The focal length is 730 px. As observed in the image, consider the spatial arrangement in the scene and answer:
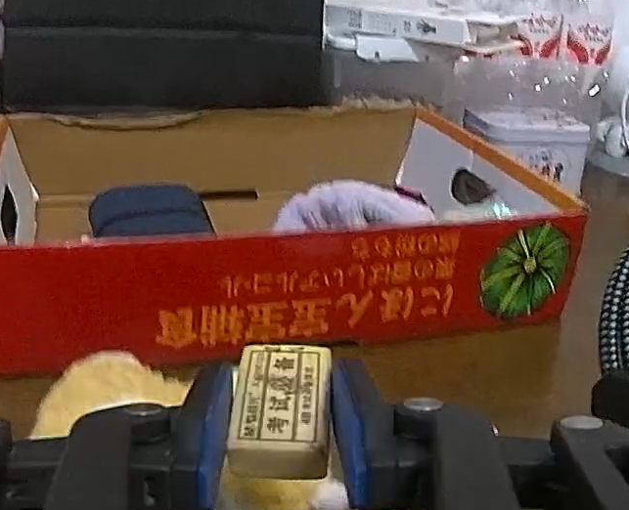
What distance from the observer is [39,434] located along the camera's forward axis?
8.87 inches

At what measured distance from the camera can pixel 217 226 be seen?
50.9cm

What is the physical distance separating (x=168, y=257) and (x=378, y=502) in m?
0.229

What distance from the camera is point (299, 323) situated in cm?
35.7

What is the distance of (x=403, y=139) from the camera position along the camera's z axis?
0.582m

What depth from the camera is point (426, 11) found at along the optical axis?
56.2 cm

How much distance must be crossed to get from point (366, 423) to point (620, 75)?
2.182 feet

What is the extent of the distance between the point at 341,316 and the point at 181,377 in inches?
3.32

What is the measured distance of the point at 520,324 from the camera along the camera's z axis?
40.6 centimetres

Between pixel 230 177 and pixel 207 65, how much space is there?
0.090 meters

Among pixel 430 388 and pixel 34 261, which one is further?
pixel 430 388

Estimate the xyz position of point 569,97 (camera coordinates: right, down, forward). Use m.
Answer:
(0.252, -0.151, 0.675)

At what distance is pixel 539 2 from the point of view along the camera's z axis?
66.2cm

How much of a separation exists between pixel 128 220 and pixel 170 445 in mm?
318

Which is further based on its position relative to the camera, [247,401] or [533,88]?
[533,88]

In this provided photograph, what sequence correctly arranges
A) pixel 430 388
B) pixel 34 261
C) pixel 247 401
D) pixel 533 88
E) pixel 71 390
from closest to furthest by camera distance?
pixel 247 401, pixel 71 390, pixel 34 261, pixel 430 388, pixel 533 88

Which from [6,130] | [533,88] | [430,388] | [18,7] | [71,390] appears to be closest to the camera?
[71,390]

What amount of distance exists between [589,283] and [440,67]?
221 millimetres

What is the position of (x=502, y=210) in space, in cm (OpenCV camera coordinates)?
(12.2, -2.8, 46.3)

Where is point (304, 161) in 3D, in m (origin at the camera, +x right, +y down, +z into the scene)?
(-0.007, -0.072, 0.564)

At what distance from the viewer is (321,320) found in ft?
1.183

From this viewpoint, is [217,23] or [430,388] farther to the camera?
[217,23]

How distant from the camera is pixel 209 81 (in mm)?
555
